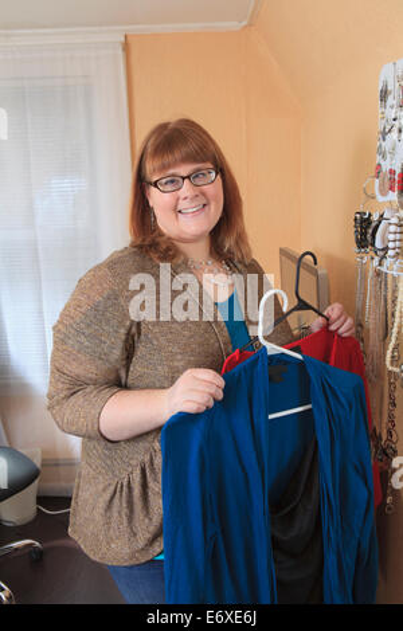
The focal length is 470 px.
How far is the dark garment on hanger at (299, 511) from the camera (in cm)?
90.2
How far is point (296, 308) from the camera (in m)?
0.95
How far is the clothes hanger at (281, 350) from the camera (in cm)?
85.4
